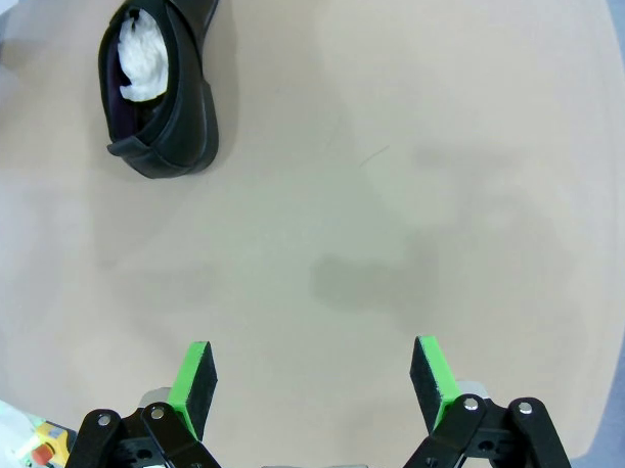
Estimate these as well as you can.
Depth estimate for the surface at (x=506, y=108), please. Use cm. Number only. -> 26.1
When you look at this picture and think about how far things are from the camera, which would you say is nearer, the surface at (x=127, y=135) or the surface at (x=413, y=328)? -> surface at (x=127, y=135)
What's the z-distance of the surface at (x=407, y=12) from the camera (cm)? Number only. -> 26.3
How far from the camera would you say the surface at (x=311, y=89) is (cm)? Number only. -> 28.3
Could you estimate how far the surface at (x=507, y=114) is from the camera (cm)? Number only. -> 26.1
What is the true 3D distance from the surface at (x=371, y=20) to the surface at (x=506, y=108) (cm)? Number only. -> 13.1
